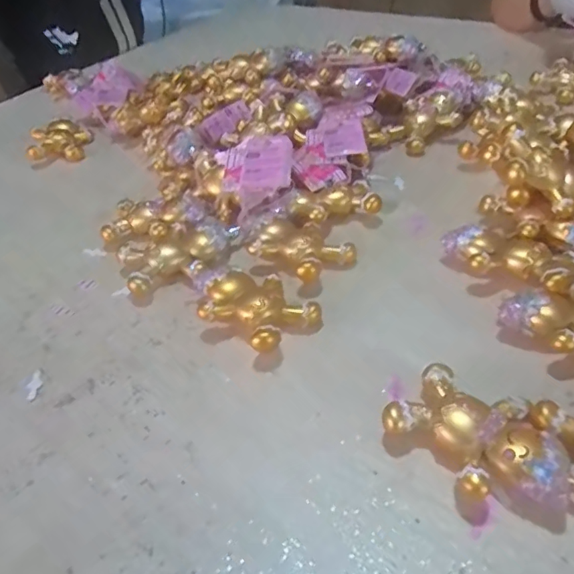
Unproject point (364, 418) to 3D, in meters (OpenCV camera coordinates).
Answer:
(0.056, 0.096, 0.377)

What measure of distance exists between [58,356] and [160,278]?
0.12m

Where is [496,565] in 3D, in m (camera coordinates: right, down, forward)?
(0.119, 0.158, 0.294)

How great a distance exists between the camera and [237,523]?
0.33 metres

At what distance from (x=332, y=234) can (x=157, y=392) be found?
0.25 meters

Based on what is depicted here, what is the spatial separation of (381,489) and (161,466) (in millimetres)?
151

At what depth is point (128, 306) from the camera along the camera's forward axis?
0.49 m

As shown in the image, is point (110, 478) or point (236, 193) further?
point (236, 193)

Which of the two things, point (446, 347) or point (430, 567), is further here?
point (446, 347)

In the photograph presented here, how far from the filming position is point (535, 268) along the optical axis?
1.463ft

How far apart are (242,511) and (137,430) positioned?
105 mm

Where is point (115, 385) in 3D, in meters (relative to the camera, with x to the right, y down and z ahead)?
(-0.140, 0.081, 0.423)

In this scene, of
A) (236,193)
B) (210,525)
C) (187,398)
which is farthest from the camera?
(236,193)

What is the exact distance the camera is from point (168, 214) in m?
0.57

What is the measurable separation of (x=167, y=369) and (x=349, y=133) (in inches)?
13.94

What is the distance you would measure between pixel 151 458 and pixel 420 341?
22.6 cm

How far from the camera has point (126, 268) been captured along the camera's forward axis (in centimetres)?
51.9

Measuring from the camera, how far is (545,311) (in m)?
0.40

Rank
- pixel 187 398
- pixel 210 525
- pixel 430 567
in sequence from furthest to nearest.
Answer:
pixel 187 398 > pixel 210 525 > pixel 430 567

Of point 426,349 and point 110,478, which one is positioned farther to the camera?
point 426,349

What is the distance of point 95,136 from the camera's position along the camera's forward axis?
78.9 centimetres

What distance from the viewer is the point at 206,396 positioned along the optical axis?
407 mm

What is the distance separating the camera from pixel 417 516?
0.32 metres
